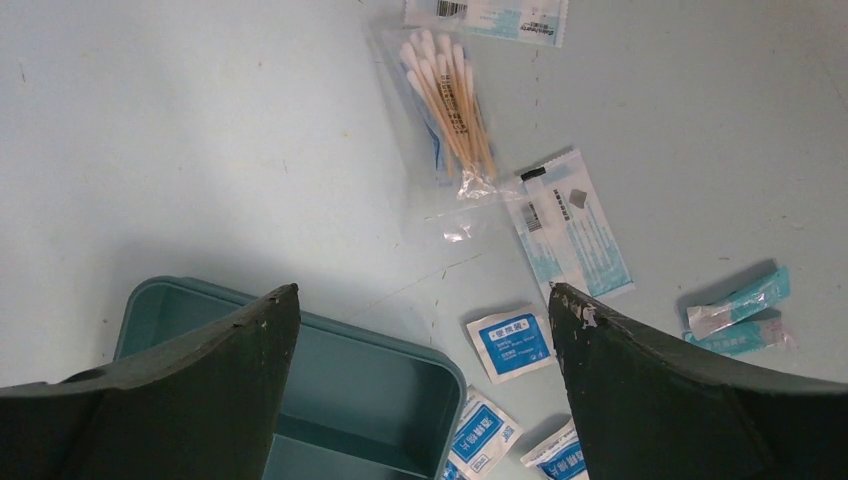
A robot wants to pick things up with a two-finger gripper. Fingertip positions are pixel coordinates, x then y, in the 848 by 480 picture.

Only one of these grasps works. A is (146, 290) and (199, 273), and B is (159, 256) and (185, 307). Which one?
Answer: B

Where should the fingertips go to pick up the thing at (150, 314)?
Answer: [[162, 258], [184, 304]]

